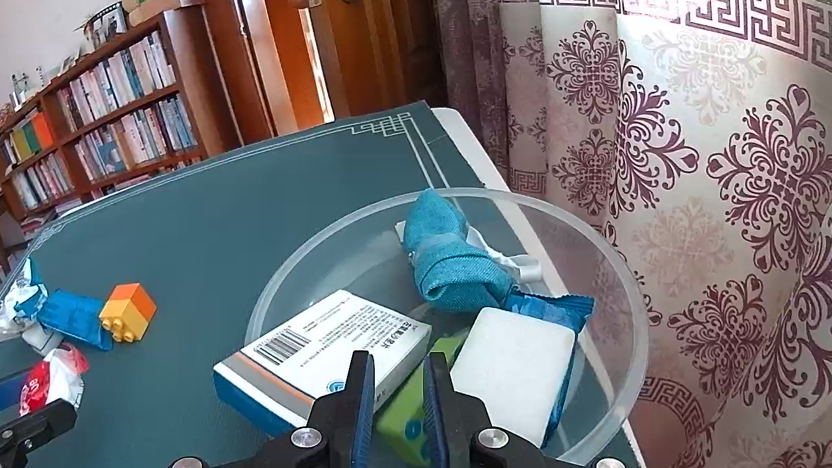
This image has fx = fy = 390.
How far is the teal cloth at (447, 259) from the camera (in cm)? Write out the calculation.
Actual size ≈ 3.7 cm
Edges: (416, 284), (468, 244)
Size in the image = √((468 − 416)² + (284 − 244)²) = 66 px
Depth = focal length × actual size ÷ size in the image = 390 × 3.7 ÷ 66 = 21.9 cm
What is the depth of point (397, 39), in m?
0.728
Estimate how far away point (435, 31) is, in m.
0.897
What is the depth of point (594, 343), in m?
0.206
